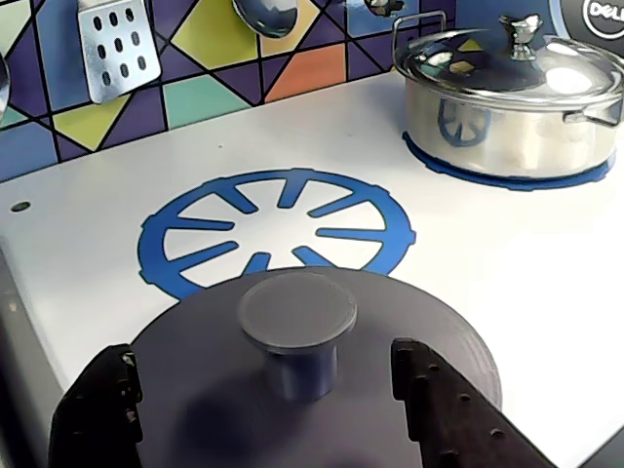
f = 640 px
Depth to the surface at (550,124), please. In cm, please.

23.7 cm

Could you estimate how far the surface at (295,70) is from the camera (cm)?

35.6 cm

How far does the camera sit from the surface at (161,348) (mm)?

175 mm

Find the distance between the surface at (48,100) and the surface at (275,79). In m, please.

0.121 m

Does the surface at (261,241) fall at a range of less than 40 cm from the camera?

Yes

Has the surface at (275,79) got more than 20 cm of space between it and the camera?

Yes

